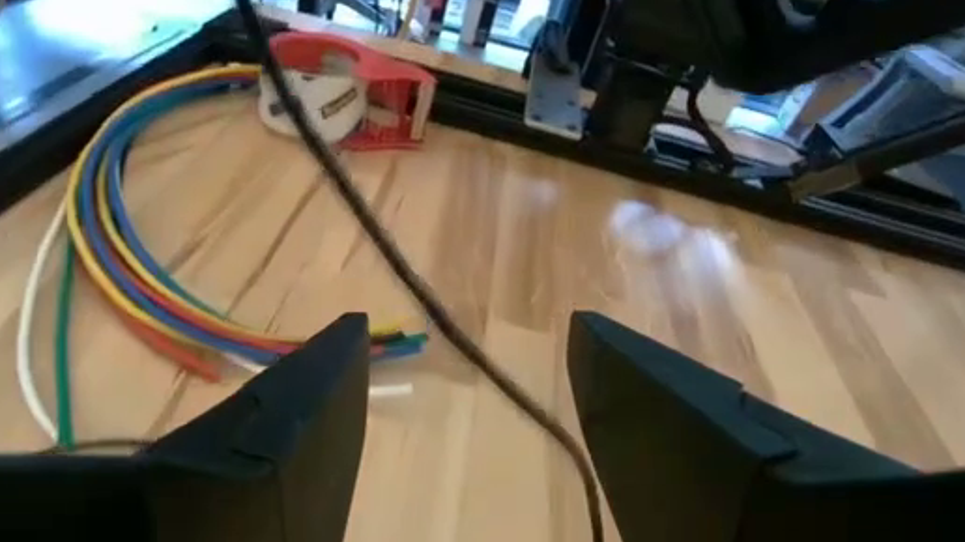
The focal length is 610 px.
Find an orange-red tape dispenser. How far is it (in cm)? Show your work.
Location: (365, 92)
Endpoints: (287, 70), (424, 124)
Apparent span = √((424 - 287)² + (124 - 70)²) = 147 px
Physical span ≈ 11.2 cm
Depth = focal length × physical span / apparent span = 610 × 11.2 / 147 = 46.5 cm
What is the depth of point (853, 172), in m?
0.476
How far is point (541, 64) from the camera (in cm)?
61.4
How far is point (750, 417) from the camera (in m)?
0.062
